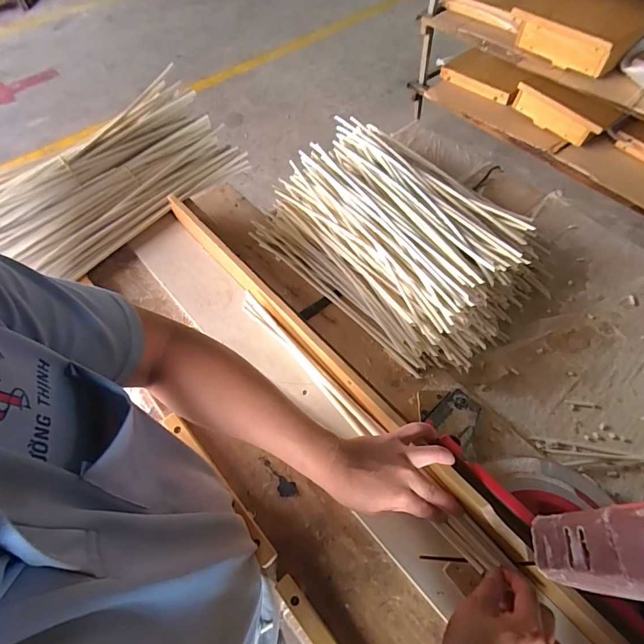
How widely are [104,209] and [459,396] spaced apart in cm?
69.3

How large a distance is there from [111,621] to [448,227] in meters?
0.737

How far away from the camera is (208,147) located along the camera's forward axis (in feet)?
2.585

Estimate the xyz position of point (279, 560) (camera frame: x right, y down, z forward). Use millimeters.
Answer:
(-49, 279, 476)

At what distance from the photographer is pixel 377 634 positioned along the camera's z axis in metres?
0.437

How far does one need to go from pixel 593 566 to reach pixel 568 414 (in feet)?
1.635

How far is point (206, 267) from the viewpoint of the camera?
693 millimetres

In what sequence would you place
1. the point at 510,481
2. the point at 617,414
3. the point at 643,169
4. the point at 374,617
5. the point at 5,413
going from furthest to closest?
the point at 643,169
the point at 617,414
the point at 510,481
the point at 374,617
the point at 5,413

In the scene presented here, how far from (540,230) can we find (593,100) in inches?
39.87

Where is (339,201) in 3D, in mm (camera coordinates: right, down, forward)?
(35, -242, 798)

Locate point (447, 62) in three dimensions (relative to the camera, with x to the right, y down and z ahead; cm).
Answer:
(67.0, -138.9, 211.9)

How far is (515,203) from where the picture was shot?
98.2 centimetres

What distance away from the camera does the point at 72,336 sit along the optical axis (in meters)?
0.310

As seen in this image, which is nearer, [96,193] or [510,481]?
[510,481]

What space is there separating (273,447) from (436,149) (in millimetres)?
936

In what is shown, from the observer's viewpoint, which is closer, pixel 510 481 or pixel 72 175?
pixel 510 481

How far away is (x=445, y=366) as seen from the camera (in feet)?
2.335

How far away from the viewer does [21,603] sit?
0.625ft

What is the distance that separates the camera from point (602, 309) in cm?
79.6

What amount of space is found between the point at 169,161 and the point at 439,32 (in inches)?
64.00

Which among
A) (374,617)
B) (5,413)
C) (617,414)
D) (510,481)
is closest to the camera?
(5,413)

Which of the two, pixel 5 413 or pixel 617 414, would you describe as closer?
pixel 5 413

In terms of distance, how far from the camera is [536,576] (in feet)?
1.428
